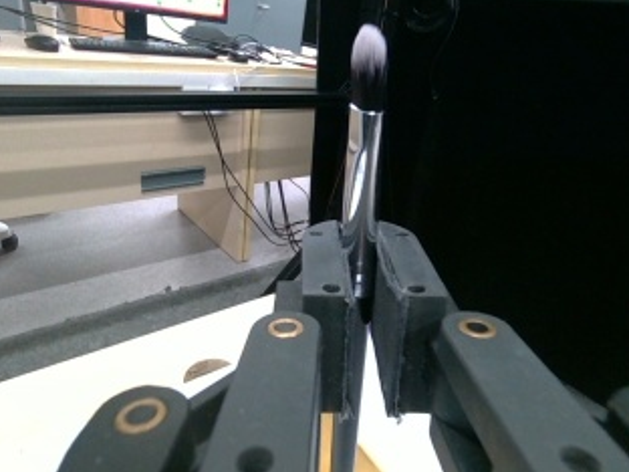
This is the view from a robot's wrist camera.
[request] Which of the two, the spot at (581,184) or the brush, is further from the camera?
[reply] The spot at (581,184)
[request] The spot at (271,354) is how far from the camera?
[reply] Around 6.5 centimetres
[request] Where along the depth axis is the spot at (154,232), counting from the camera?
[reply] Around 187.7 centimetres
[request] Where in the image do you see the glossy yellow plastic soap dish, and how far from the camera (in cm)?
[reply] I'd need a view that shows the glossy yellow plastic soap dish, and this one doesn't.
